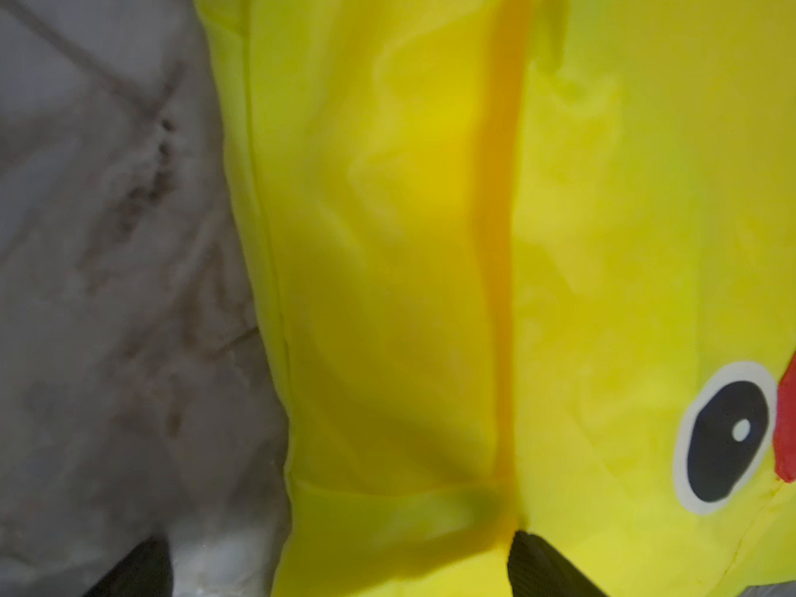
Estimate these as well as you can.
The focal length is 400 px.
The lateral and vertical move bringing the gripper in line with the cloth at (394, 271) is 0.4 inches right and 2.5 inches up.
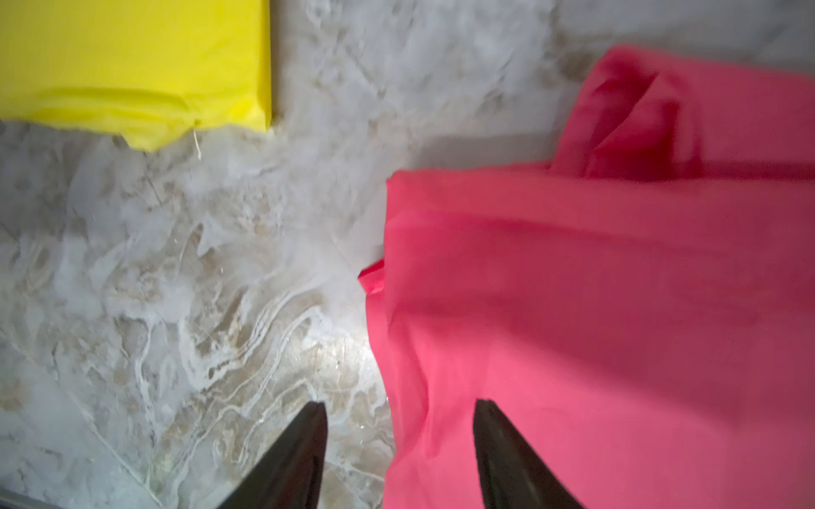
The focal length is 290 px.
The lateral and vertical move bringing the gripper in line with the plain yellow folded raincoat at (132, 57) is 6.2 inches left and 4.3 inches up.
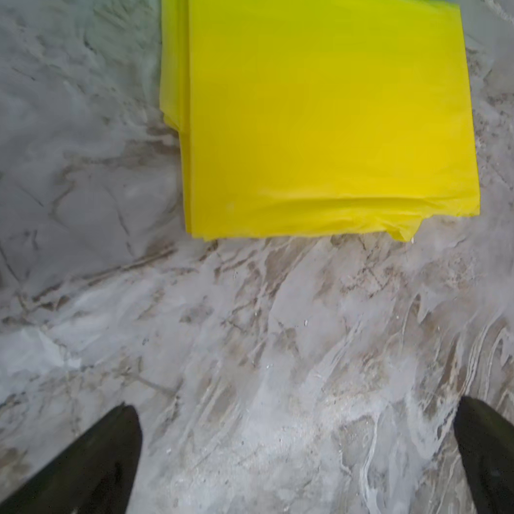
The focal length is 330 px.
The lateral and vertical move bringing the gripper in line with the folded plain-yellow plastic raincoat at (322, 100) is 0.6 inches right and 2.4 inches up.
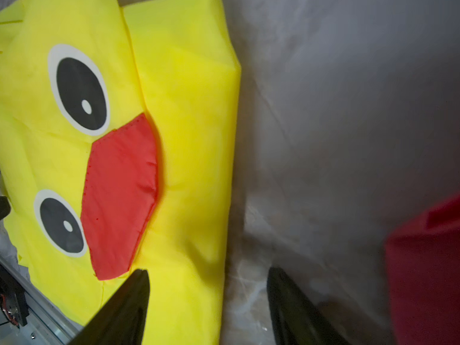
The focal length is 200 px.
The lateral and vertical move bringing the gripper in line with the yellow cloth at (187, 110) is 0.4 inches left and 2.7 inches up.
